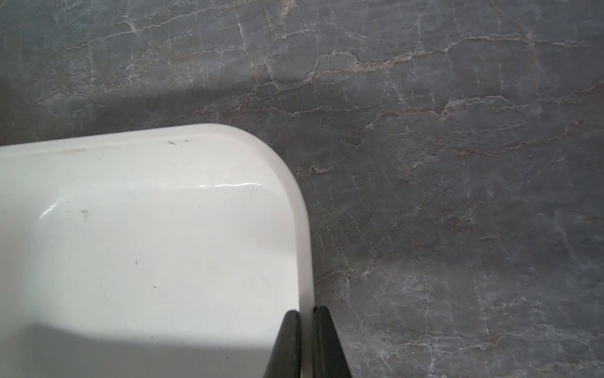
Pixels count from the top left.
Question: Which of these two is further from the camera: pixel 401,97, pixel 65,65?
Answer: pixel 65,65

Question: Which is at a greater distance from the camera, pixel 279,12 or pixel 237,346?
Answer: pixel 279,12

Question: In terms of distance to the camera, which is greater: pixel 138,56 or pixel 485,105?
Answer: pixel 138,56

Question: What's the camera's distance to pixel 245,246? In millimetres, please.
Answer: 170 mm

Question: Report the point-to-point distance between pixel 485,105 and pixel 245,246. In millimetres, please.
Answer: 180 mm

